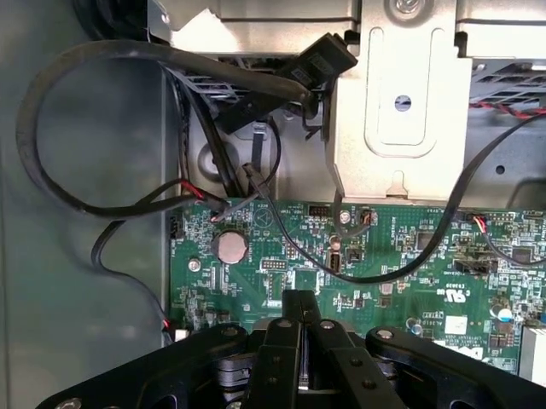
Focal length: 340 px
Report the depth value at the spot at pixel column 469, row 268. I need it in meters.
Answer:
Its depth is about 0.201 m.
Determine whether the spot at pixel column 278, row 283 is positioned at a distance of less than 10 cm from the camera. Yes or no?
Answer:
No
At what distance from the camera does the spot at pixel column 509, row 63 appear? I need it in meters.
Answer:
Approximately 0.129 m.
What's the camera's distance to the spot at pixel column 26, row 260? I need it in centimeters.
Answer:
About 10.4 cm from the camera.
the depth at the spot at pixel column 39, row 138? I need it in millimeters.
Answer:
Roughly 111 mm.
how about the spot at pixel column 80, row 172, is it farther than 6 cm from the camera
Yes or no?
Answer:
Yes
